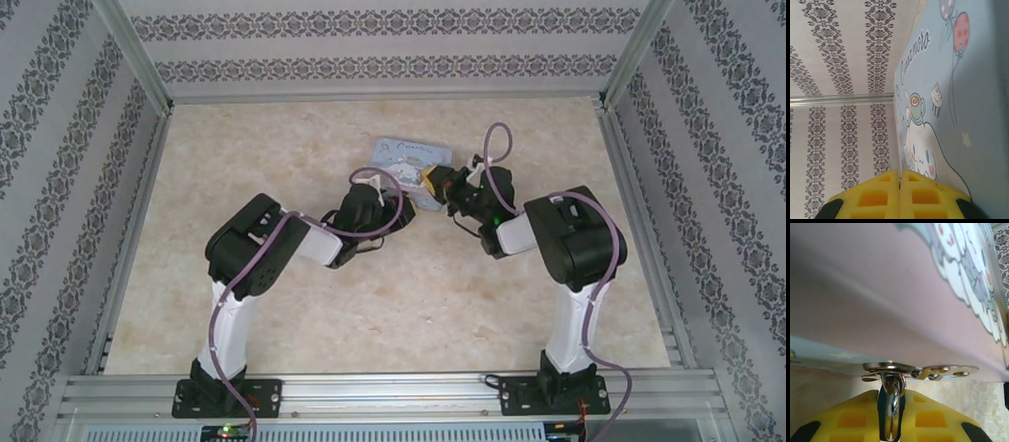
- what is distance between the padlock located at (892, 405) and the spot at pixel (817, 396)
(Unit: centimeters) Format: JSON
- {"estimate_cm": 3.9}
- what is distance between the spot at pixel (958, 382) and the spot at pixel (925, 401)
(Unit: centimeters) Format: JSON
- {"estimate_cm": 17.3}
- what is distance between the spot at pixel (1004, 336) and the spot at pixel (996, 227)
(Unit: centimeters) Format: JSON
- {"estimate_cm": 63.2}
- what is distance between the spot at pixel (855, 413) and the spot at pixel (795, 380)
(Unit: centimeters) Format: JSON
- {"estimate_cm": 3.1}
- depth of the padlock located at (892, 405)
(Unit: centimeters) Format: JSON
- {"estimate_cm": 7.0}
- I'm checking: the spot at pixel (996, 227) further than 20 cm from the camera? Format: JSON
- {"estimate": true}
